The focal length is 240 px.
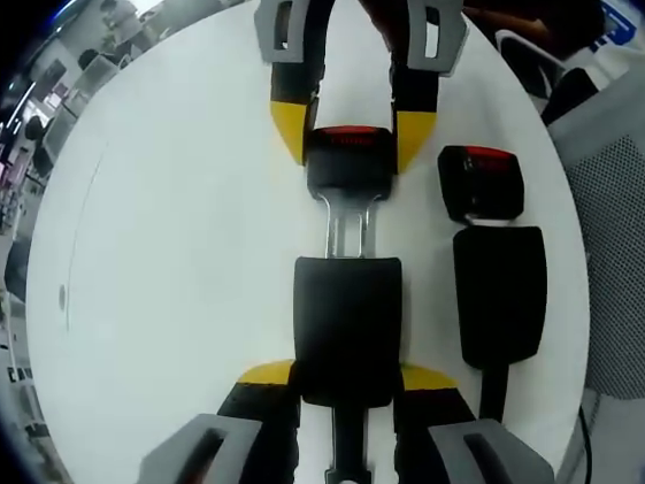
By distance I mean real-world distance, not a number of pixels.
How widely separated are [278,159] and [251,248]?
6.5cm

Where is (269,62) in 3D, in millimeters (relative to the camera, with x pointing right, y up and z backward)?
(-30, 92, -99)

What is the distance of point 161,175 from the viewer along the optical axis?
0.181 m

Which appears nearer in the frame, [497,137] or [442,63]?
[442,63]

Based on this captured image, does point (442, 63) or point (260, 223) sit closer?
point (442, 63)

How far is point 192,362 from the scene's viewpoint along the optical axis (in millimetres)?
133

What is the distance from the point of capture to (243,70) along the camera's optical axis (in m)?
0.207

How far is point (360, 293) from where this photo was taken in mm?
100

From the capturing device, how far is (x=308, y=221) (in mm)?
146

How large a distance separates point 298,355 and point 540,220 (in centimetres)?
18.0

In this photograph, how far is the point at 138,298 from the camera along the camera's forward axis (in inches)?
6.02

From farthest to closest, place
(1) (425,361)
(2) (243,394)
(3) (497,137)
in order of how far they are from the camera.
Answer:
(3) (497,137) > (1) (425,361) > (2) (243,394)

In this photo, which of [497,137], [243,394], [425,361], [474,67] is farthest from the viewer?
[474,67]

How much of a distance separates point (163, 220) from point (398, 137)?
0.588ft

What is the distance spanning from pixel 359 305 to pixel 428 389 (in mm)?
45

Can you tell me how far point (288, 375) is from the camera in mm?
88

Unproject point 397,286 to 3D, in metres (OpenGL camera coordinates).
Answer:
(0.031, -0.019, -0.099)

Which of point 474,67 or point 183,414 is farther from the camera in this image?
point 474,67

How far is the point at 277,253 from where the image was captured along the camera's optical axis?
144 mm

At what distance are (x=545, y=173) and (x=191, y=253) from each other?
11.00 inches

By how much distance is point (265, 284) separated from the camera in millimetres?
140

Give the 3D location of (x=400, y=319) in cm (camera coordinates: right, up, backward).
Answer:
(3.3, -3.3, -9.7)

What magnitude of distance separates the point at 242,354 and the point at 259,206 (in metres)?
0.093
